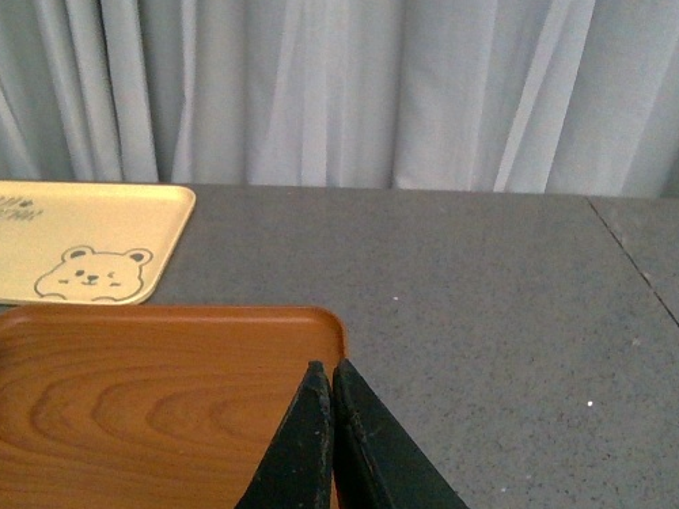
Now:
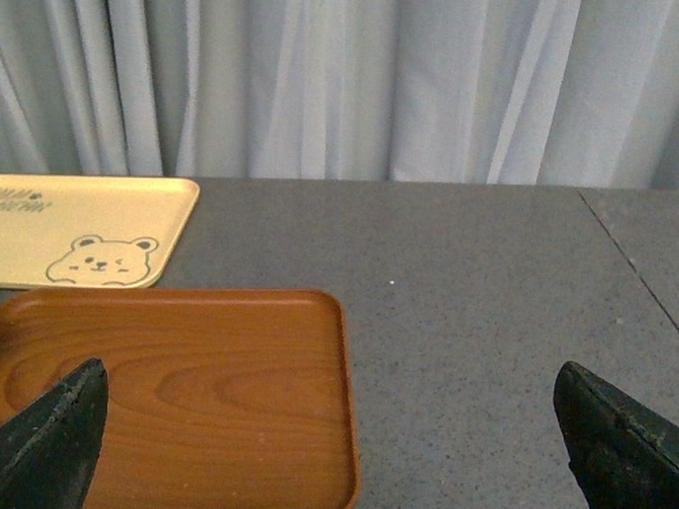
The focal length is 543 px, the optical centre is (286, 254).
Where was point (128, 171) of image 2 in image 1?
[122, 176]
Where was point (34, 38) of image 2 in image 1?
[24, 40]
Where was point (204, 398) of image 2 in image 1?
[198, 426]
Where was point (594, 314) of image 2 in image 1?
[608, 333]
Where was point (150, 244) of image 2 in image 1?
[143, 256]
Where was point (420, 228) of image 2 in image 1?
[425, 239]
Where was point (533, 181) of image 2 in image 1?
[541, 189]
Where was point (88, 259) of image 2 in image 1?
[79, 273]
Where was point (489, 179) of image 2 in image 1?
[496, 187]
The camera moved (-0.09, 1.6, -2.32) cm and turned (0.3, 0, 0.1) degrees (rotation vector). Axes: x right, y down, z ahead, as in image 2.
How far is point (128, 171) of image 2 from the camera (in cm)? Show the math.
In image 1: (122, 176)
Lens distortion: small
Without the rotation = (122, 176) rotated by (-0.3, 0, -0.1) degrees = (122, 179)
Disparity in y = 179 - 171 = 8 px, too small to triangulate
Depth ~ 74.3 cm
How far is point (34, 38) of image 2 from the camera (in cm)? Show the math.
In image 1: (24, 40)
Lens distortion: small
Without the rotation = (24, 40) rotated by (-0.3, 0, -0.1) degrees = (24, 44)
Disparity in x = 24 - 34 = -10 px
Pixels from centre = 24 - 286 = -262 px
Depth = (focal length * move right - pixels from centre * move ahead) / disparity = (543 * (-0.09) - (-262) * (-2.32)) / (-10) = (-48.87 - 607.84) / (-10) = -656.71 / (-10) = 65.7 cm
